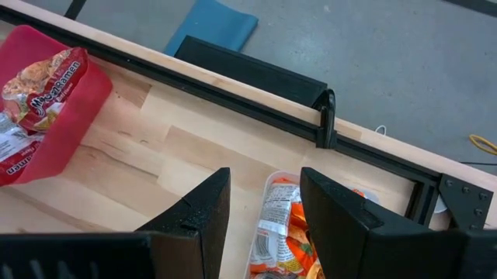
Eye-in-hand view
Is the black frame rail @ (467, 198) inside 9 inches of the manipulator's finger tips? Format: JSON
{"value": false}
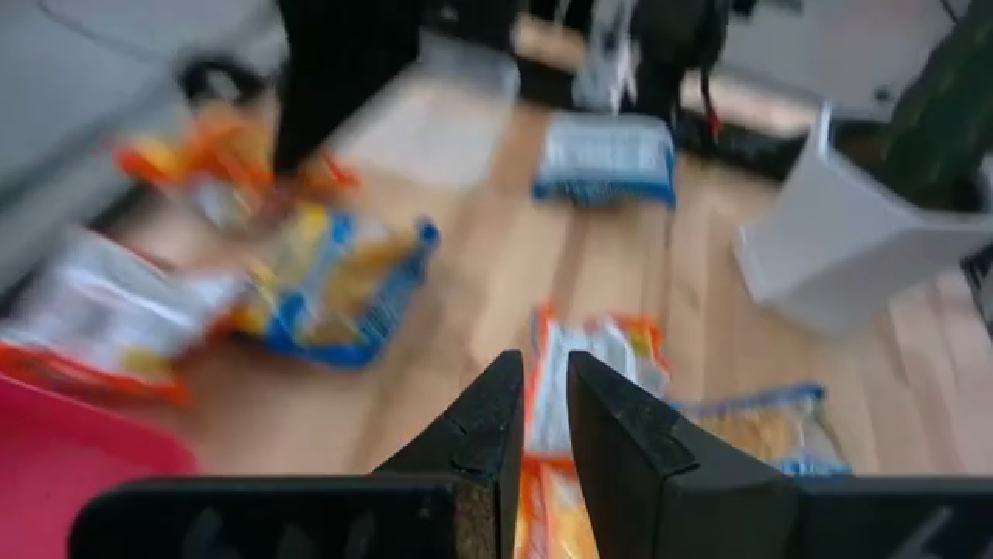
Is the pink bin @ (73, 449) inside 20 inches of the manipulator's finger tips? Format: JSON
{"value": true}
